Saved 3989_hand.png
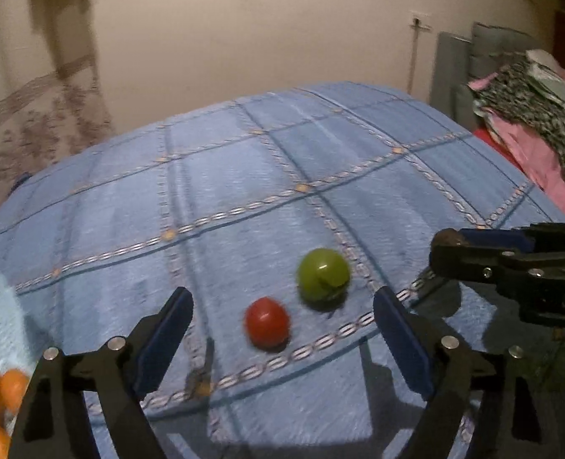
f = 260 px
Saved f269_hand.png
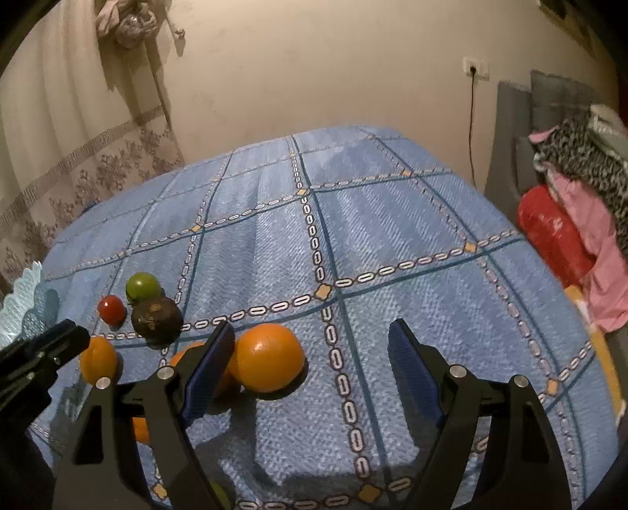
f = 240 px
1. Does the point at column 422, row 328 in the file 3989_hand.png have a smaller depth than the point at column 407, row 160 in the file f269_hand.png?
Yes.
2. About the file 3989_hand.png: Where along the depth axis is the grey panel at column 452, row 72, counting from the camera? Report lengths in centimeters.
101.5 cm.
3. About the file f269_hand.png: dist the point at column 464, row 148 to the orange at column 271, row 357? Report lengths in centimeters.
143.4 cm.
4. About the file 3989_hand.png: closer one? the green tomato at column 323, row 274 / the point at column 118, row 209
The green tomato at column 323, row 274.
